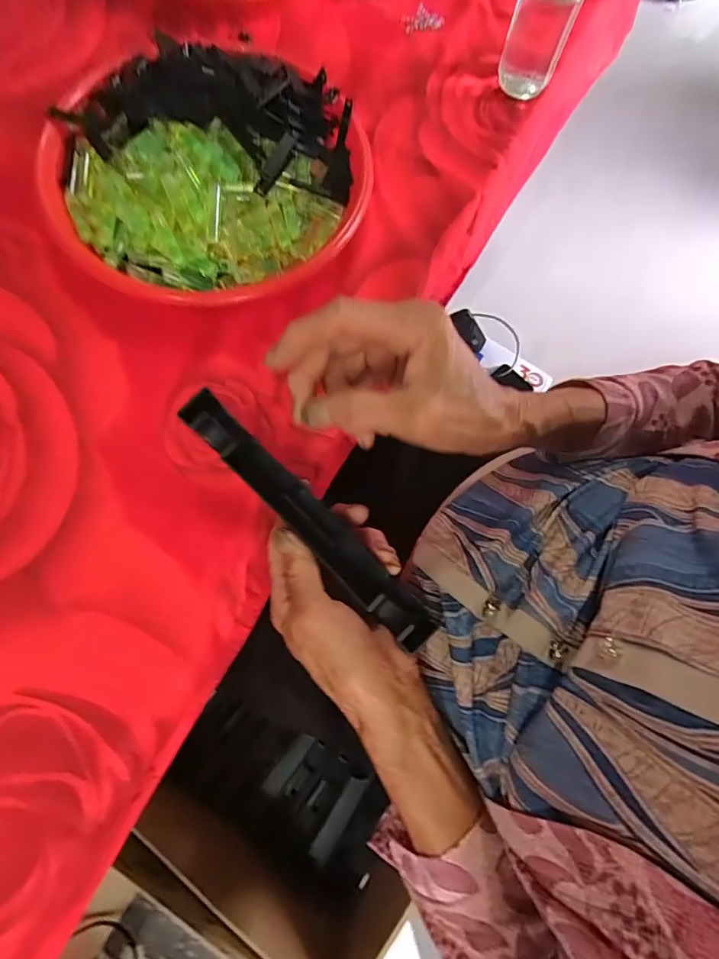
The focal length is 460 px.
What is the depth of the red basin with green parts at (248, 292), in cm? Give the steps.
Edges: (35, 176), (374, 176)
Physical size ≈ 26.6 cm
Apparent size = 374 − 35 = 339 px
Depth = focal length × physical size ÷ apparent size = 460 × 26.6 ÷ 339 = 36.1 cm
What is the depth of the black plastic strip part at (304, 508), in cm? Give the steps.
Edges: (193, 396), (422, 644)
Physical size ≈ 20.8 cm
Apparent size = √((422 − 193)² + (644 − 396)²) = 338 px
Depth = focal length × physical size ÷ apparent size = 460 × 20.8 ÷ 338 = 28.3 cm
